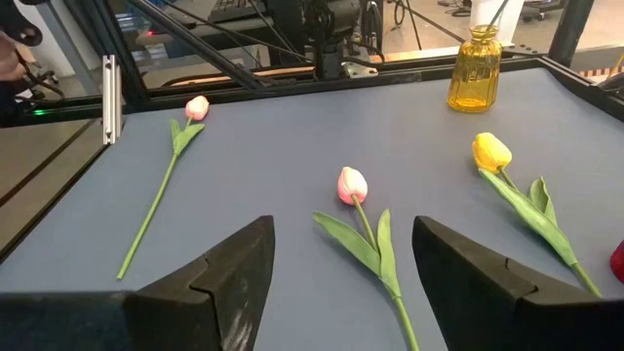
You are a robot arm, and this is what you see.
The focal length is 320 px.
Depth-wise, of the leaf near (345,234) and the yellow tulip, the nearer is the leaf.
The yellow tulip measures 0.04 meters across.
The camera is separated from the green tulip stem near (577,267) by 0.25 meters.
